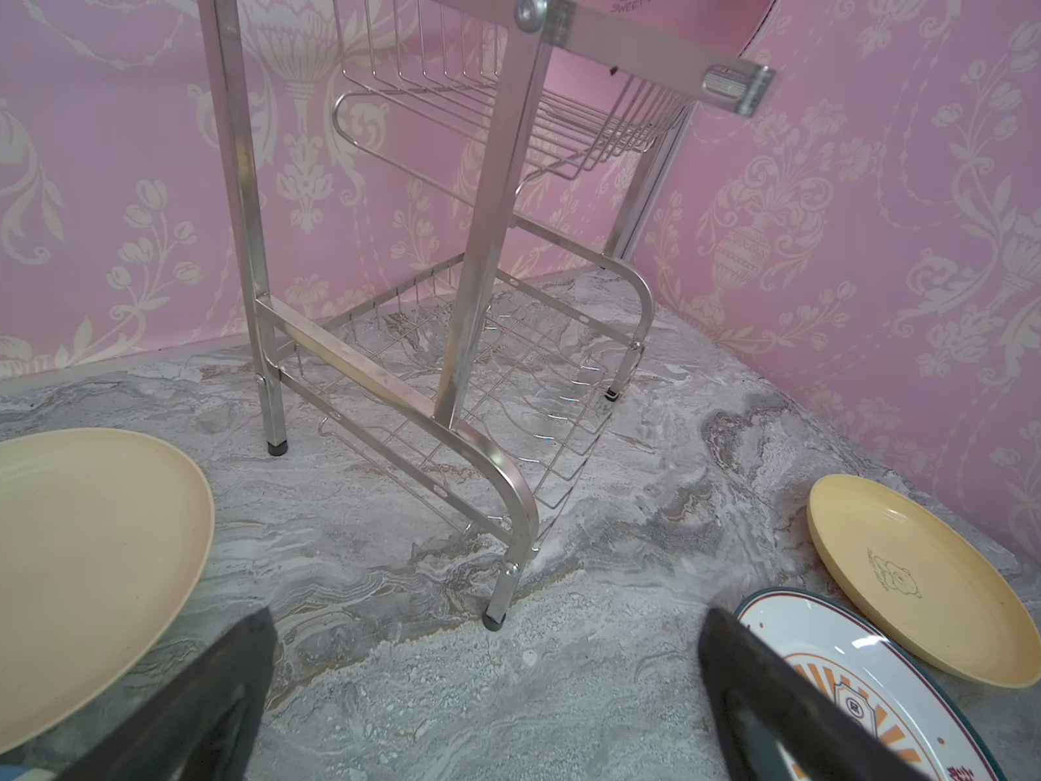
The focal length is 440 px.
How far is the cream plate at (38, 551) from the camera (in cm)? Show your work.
Real size ~ 18.9 cm
Edges: (40, 434), (40, 731)
Size in pixels = 731 - 434 = 297 px
Distance from the camera = focal length * real size / size in pixels = 440 * 18.9 / 297 = 28.0 cm
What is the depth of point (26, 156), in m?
0.326
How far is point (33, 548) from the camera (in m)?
0.286
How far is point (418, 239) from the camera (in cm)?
58.3
